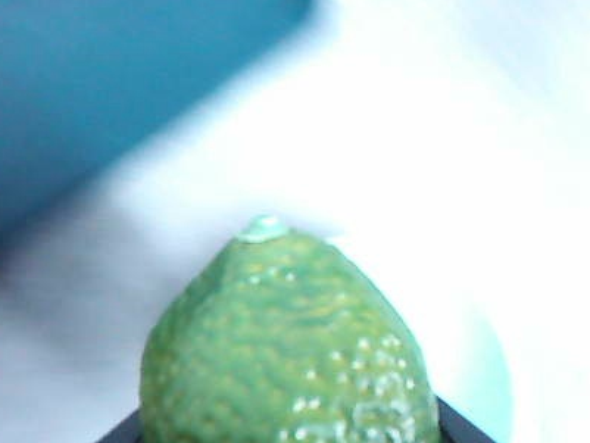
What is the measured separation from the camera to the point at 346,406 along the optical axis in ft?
0.303

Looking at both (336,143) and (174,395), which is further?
(336,143)

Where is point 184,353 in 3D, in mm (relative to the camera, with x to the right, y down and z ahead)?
(-16, 20, 99)

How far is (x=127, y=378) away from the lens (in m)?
0.272

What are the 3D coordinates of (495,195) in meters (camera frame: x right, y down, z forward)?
(0.109, -0.014, 0.366)

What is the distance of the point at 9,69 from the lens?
11.87 inches

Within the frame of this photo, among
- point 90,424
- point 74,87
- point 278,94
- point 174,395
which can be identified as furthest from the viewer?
point 278,94

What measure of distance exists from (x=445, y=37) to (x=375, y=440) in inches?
13.35

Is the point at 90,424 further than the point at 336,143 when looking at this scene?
No

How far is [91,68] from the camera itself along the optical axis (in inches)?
12.39

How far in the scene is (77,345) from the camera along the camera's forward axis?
0.271 metres

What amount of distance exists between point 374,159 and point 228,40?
0.314ft

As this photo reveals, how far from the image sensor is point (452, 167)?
363mm

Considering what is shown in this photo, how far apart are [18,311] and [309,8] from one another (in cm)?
21.7

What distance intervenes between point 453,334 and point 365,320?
0.239 m

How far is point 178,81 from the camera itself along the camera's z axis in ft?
1.073

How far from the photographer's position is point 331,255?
11.2cm

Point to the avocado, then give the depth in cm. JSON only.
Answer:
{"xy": [295, 440], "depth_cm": 9.0}
